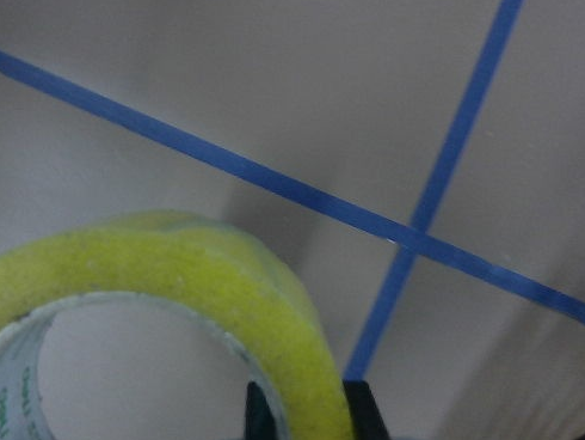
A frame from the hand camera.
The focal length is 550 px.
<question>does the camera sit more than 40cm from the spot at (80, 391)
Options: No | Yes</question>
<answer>No</answer>
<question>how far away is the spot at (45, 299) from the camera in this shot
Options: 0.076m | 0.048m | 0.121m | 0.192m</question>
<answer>0.121m</answer>
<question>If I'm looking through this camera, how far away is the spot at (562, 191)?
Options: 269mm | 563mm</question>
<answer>269mm</answer>
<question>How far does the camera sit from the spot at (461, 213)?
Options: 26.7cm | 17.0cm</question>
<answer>26.7cm</answer>
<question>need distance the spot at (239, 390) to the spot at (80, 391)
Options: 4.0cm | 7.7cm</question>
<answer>7.7cm</answer>
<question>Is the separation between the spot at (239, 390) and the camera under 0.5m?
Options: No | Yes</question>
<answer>Yes</answer>
